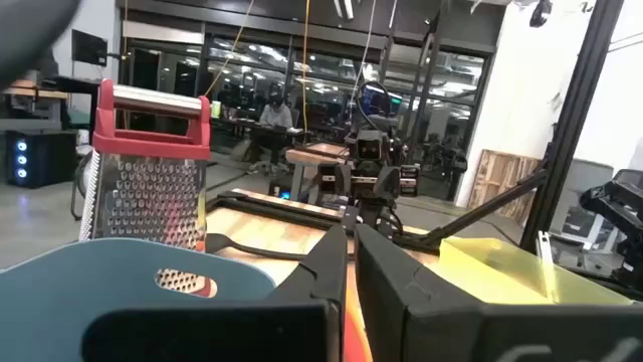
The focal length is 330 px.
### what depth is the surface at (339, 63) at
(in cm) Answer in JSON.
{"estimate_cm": 464}

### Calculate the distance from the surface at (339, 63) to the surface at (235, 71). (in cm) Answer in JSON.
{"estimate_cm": 154}

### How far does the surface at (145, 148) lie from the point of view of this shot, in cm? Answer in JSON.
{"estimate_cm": 33}

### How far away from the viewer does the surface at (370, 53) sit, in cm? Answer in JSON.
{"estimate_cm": 456}

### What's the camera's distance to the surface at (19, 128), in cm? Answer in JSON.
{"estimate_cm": 288}

